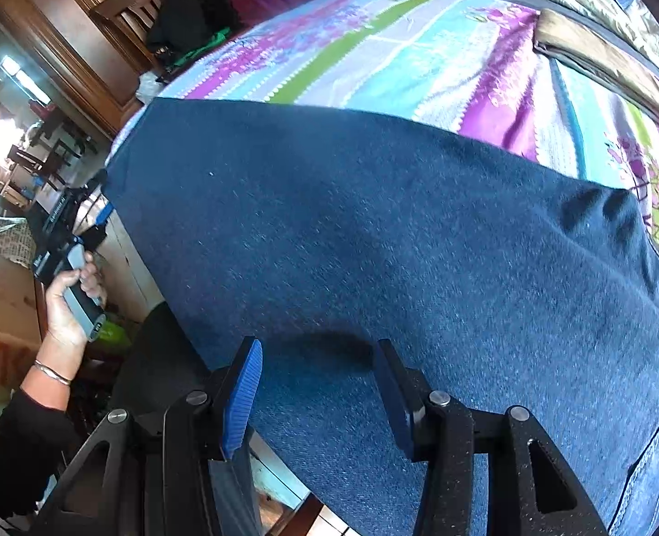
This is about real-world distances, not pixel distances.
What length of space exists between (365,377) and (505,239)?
11.3 centimetres

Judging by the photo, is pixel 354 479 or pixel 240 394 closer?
pixel 240 394

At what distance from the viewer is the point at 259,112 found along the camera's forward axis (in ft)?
0.838

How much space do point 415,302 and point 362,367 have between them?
0.142ft

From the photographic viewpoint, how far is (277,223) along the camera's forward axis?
7.34 inches

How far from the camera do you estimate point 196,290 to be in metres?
0.183

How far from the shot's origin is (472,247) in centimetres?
14.7

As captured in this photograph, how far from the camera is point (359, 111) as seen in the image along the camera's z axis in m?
0.218

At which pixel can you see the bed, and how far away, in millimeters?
(364, 49), 285 millimeters

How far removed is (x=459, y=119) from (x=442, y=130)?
0.034 m

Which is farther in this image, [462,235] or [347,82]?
[347,82]

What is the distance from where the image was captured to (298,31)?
0.383 metres

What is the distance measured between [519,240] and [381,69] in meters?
0.243

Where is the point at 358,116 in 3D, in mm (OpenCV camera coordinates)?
(26, -128, 215)

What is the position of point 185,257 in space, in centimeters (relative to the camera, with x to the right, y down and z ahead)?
(-11.1, -0.8, 19.9)

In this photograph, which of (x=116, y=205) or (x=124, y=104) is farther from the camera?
(x=124, y=104)

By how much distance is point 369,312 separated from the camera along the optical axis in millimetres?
148

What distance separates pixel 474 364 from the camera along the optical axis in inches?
4.85

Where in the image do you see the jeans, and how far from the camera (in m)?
(410, 251), 0.156 m
